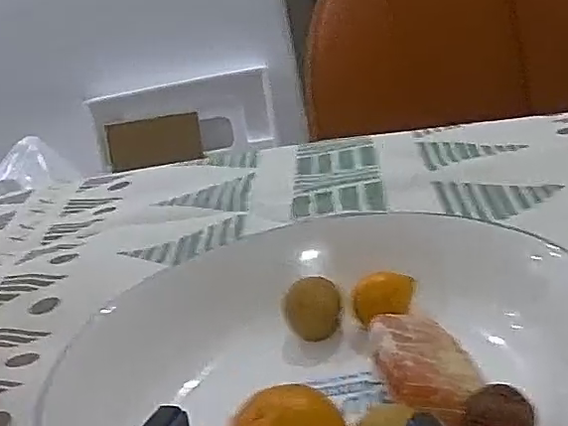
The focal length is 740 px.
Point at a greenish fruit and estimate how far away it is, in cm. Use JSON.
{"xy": [312, 308], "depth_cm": 31.2}
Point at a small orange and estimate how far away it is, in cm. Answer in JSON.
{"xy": [381, 295], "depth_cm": 30.9}
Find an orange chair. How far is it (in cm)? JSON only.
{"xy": [520, 30], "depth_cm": 77.0}
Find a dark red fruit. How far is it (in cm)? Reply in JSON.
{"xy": [500, 417], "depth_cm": 22.3}
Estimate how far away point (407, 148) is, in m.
0.52
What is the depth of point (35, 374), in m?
0.34
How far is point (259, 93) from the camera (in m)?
1.75
